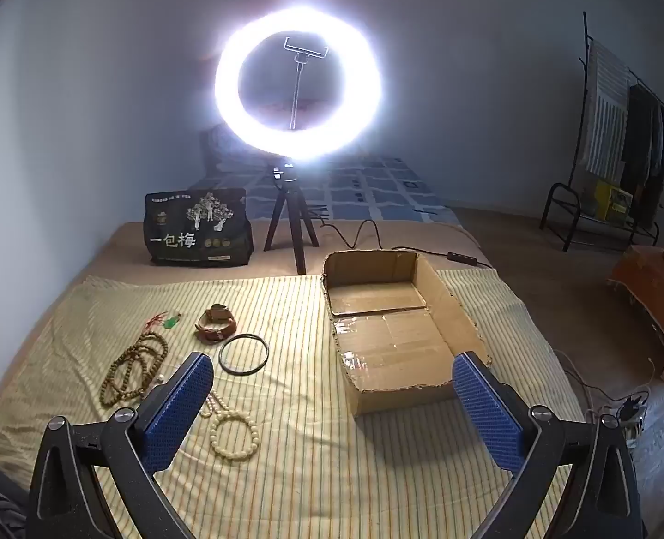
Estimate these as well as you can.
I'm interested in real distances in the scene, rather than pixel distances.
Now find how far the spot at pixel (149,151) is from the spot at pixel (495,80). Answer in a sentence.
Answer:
The spot at pixel (495,80) and the spot at pixel (149,151) sit about 1936 mm from each other.
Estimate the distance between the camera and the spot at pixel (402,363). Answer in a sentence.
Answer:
The camera depth at the spot at pixel (402,363) is 347 mm.
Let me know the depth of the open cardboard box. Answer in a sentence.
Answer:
The camera is separated from the open cardboard box by 401 mm.
